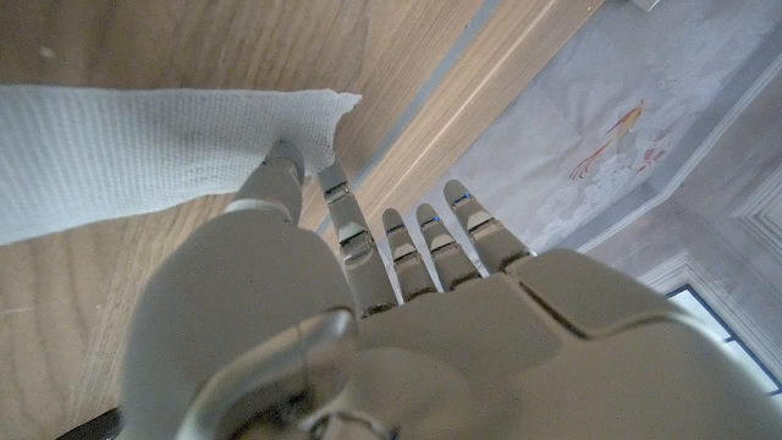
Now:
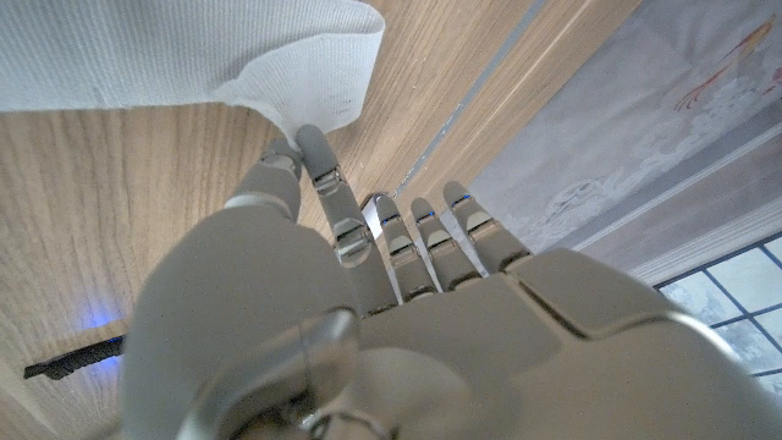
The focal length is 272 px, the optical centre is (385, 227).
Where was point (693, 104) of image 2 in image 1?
[584, 174]
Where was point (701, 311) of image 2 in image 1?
hidden
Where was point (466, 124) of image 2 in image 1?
[366, 195]
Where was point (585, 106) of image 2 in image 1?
[494, 165]
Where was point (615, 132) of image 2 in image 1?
[521, 194]
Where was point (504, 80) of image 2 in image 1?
[405, 152]
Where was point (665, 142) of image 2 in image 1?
[563, 208]
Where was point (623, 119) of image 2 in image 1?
[528, 181]
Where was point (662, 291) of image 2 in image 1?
hidden
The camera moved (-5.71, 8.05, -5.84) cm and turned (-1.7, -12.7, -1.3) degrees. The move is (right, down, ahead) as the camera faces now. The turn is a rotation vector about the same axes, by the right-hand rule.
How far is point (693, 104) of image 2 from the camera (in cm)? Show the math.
Match in image 1: (584, 174)
Lens distortion: small, but non-square pixels can throw off triangulation
Depth by eye ≈ 36.6 cm
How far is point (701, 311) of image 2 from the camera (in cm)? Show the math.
Match in image 1: hidden, so can't triangulate
Depth by eye ≈ 36.9 cm
